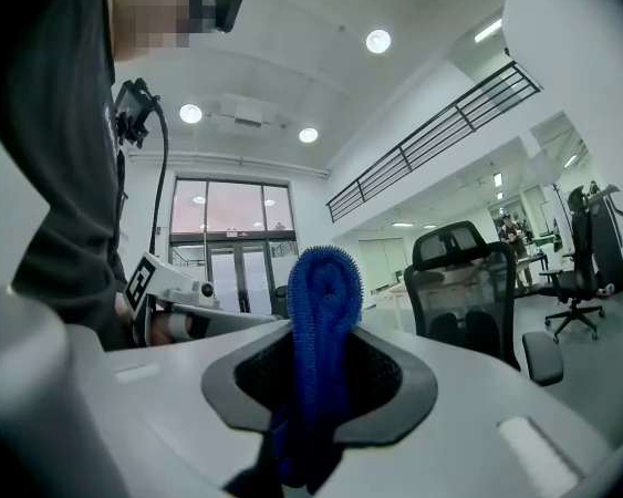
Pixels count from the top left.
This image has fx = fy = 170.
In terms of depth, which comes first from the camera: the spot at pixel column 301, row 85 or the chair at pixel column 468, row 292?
the chair at pixel column 468, row 292

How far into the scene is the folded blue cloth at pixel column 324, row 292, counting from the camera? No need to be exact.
0.1 metres

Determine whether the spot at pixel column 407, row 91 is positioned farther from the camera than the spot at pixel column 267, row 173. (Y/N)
N

